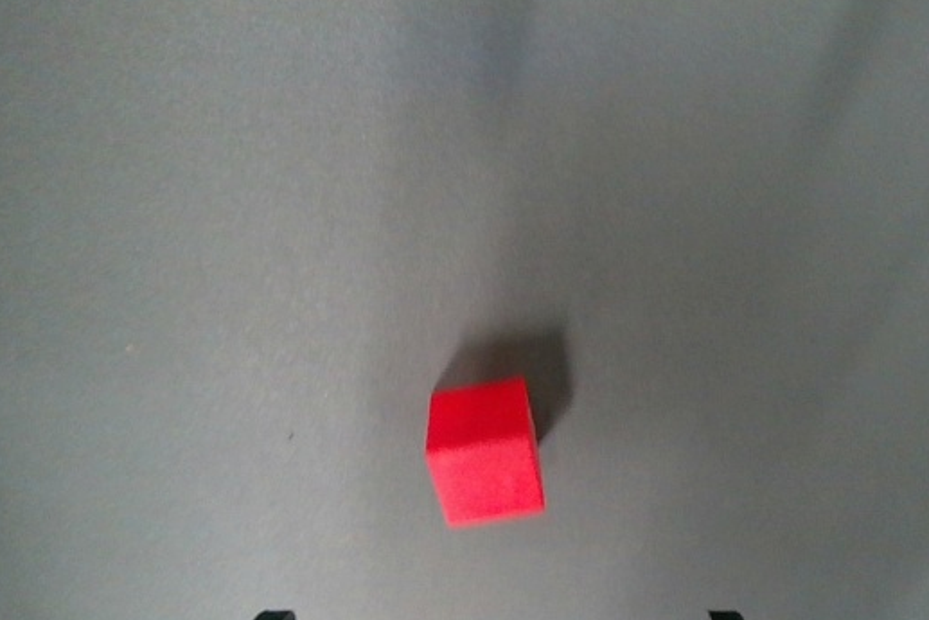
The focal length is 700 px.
> How far does the camera sit from the red cube? Reply in plain English.
The camera is 9 inches from the red cube.
> Please check if the red cube's width goes beyond 2 inches.
No
